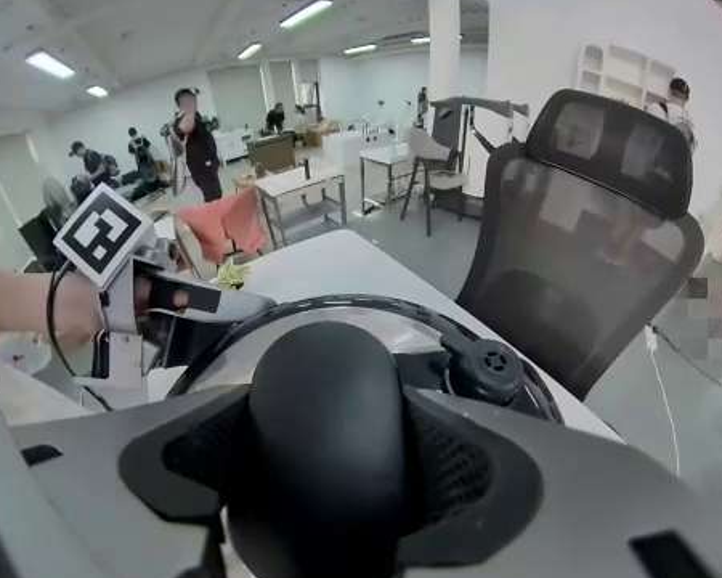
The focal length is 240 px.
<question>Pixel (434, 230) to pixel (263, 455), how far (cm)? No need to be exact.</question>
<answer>That's roughly 228 centimetres.</answer>
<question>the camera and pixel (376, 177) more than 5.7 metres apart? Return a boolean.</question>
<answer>False</answer>
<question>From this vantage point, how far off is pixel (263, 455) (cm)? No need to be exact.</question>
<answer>Roughly 8 centimetres from the viewpoint.</answer>
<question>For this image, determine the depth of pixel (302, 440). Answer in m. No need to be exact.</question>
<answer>I'd estimate 0.08 metres.</answer>
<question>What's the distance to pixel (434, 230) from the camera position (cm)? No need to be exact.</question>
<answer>Estimated at 217 centimetres.</answer>
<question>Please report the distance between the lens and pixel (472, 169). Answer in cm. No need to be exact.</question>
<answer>202 centimetres or so.</answer>
